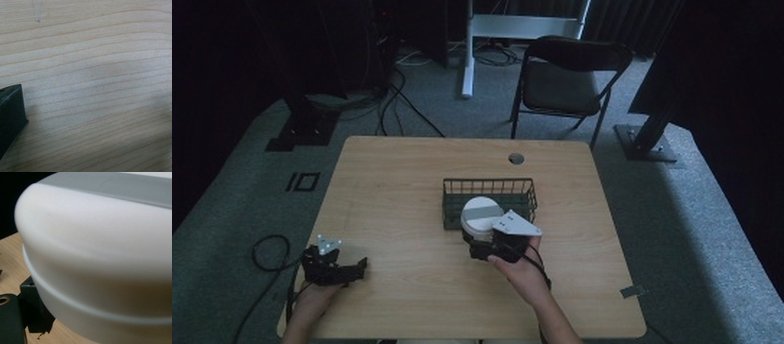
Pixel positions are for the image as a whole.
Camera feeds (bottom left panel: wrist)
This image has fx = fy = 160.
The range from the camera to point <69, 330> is 8.5 in.
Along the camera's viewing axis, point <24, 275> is 12.8 in out.
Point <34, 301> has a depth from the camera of 3.1 in.
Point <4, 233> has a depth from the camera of 23.9 in.
